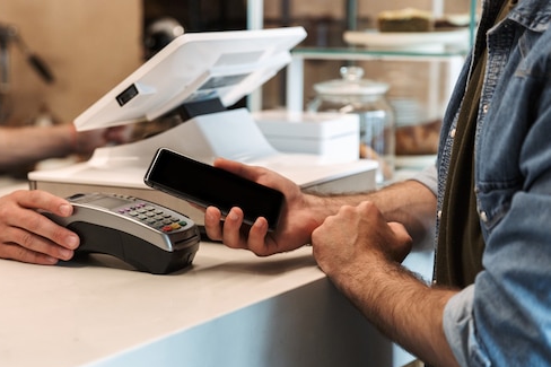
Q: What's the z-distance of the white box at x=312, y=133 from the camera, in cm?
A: About 210.9 centimeters.
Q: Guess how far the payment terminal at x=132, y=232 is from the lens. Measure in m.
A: Its depth is about 1.730 meters.
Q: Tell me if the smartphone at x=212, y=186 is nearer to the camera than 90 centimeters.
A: no
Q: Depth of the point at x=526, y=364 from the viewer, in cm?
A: That's 147.7 centimeters.
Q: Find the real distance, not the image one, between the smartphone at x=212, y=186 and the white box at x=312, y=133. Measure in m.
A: They're about 0.377 meters apart.
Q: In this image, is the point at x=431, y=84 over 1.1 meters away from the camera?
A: yes
